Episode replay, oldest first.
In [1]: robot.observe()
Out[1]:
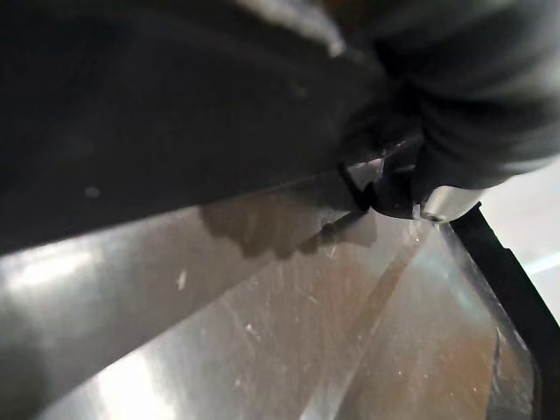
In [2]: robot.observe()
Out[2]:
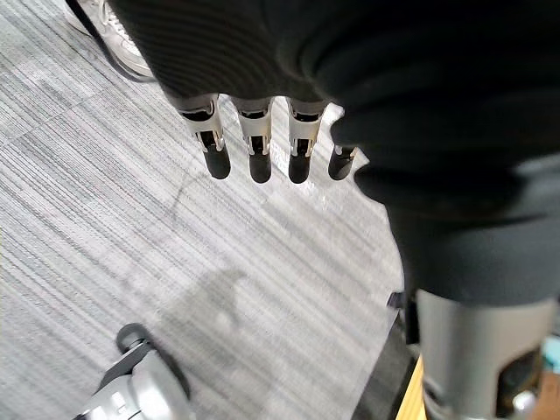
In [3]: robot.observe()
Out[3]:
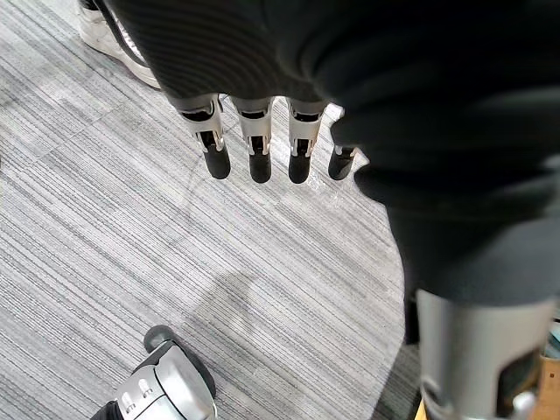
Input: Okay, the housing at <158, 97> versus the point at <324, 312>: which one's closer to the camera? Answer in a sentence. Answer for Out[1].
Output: Looking at the housing at <158, 97> and the point at <324, 312>, the camera sits closer to the housing at <158, 97>.
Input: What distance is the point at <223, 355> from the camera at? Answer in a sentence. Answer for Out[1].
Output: Seen from the camera, the point at <223, 355> lies at a depth of 7 cm.
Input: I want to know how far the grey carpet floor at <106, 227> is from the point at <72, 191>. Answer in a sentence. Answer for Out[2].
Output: In the real scene, the grey carpet floor at <106, 227> and the point at <72, 191> are separated by 9 cm, point to point.
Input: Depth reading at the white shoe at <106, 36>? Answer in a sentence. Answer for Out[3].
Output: The white shoe at <106, 36> is at a depth of 60 cm.
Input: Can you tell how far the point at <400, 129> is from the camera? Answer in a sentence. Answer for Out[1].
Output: Judging by eye, the point at <400, 129> is 8 cm from the camera.
